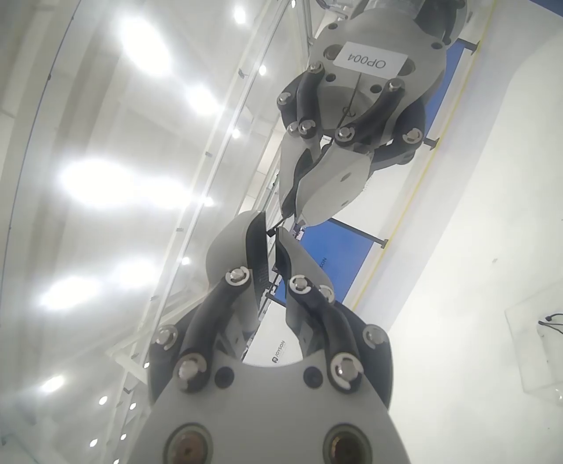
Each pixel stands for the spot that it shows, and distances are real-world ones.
<question>How far is the spot at (235, 152) away from the spot at (455, 165)?</question>
<answer>436 centimetres</answer>
<question>Measured from the camera, is the spot at (134, 270) farther than the spot at (102, 145)? Yes or no?</question>
<answer>yes</answer>
<question>Depth order question: does the spot at (455, 165) come after the spot at (490, 361) going away from the camera? Yes or no?</question>
<answer>yes</answer>
<question>The spot at (490, 325) or the spot at (192, 109): which one is nearer the camera?</question>
<answer>the spot at (490, 325)</answer>
<question>How far away does the spot at (235, 152) sit from the point where this was shot?</question>
<answer>516 centimetres</answer>
<question>How far is the spot at (102, 145) from the spot at (490, 361)?</question>
<answer>431 centimetres</answer>
